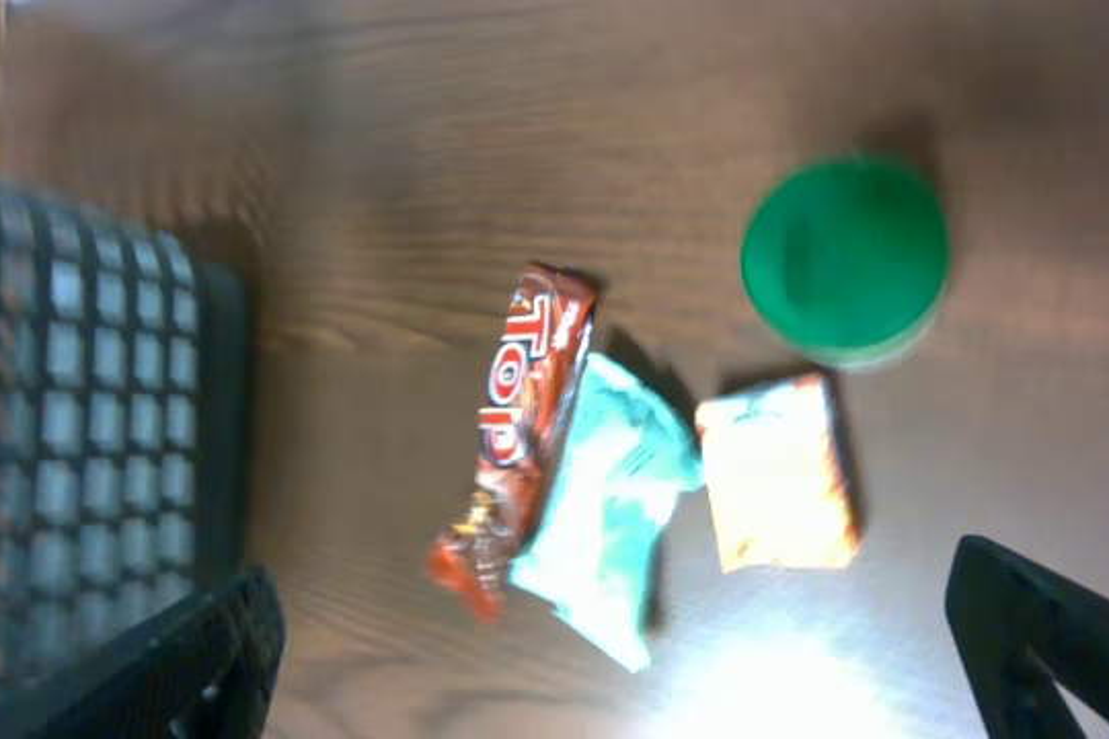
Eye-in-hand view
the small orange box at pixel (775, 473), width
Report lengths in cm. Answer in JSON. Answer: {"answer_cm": 6.7}
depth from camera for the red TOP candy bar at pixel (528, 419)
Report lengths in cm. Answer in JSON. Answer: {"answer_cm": 34.0}
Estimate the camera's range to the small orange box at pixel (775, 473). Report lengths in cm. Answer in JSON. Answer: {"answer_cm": 27.4}
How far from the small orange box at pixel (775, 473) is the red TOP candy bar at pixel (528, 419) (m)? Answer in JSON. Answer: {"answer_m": 0.128}
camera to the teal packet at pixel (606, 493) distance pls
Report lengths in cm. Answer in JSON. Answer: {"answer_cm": 28.9}
